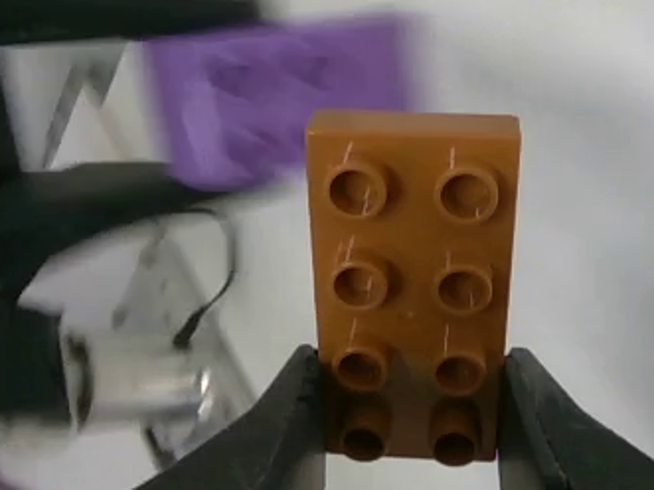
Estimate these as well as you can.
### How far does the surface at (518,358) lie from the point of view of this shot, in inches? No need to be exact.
Around 5in

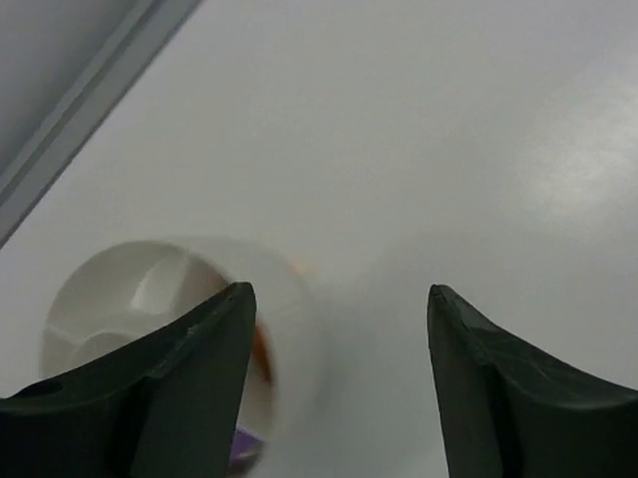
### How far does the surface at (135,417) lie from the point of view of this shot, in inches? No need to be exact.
Around 3in

